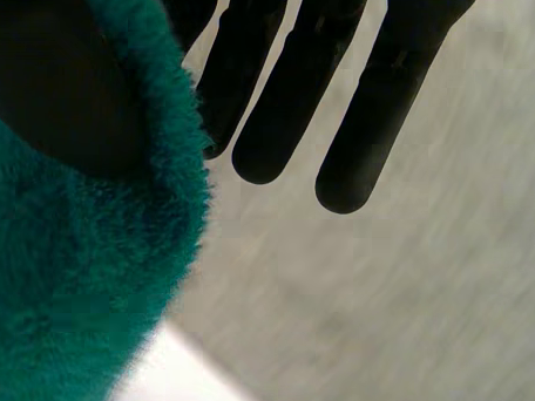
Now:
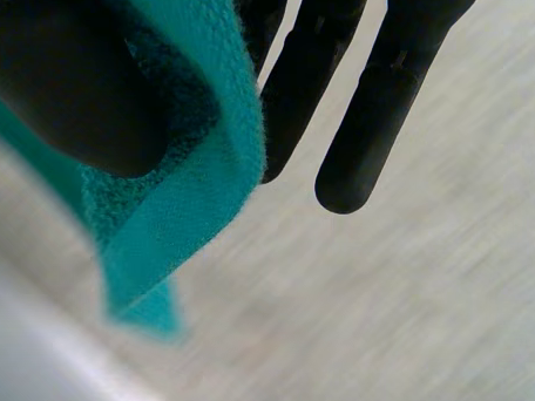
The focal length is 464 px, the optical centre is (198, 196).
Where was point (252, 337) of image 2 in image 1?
[328, 343]
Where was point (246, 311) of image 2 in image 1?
[323, 322]
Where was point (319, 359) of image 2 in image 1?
[384, 364]
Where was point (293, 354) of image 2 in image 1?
[362, 359]
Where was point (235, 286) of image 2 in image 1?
[314, 301]
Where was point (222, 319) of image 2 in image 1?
[302, 327]
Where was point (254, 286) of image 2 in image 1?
[330, 302]
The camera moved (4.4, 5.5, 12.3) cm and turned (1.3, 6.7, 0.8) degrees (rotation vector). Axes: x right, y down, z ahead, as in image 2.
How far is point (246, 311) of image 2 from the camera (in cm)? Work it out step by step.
Match in image 1: (323, 322)
Lens distortion: small
With the camera's turn undone = (323, 322) rotated by (-1.3, -6.7, -0.8) degrees = (269, 329)
Shift in x = 269 − 246 = 23 px
Pixels from centre = 269 − 198 = 71 px
Depth = (focal length × move right − pixels from centre × move ahead) ÷ shift = (464 × 4.4 − 71 × 12.3) ÷ 23 = (2041.6 − 873.3) ÷ 23 = 1168.3 ÷ 23 = 50.8 cm
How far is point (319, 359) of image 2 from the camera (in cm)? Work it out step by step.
Match in image 1: (384, 364)
Lens distortion: small
With the camera's turn undone = (384, 364) rotated by (-1.3, -6.7, -0.8) degrees = (327, 367)
Shift in x = 327 − 319 = 8 px, too small to triangulate
Depth by eye ≈ 50.6 cm
